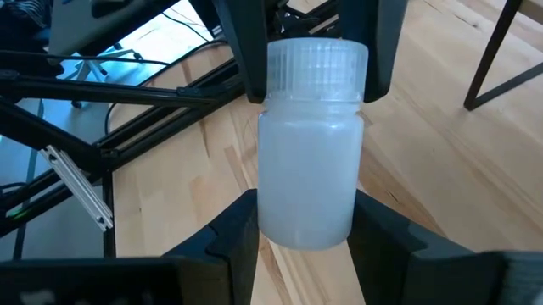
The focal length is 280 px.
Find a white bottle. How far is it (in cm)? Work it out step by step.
Pixel: (310, 145)
Edges: (303, 249), (316, 38)
Span in the image = sqrt((316 - 303)**2 + (249 - 38)**2) = 211 px
Real span ~ 6.4 cm
Distance = focal length * real span / span in the image = 280 * 6.4 / 211 = 8.5 cm
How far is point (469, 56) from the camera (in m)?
0.356
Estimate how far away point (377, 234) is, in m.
0.074
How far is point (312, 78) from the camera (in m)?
0.077
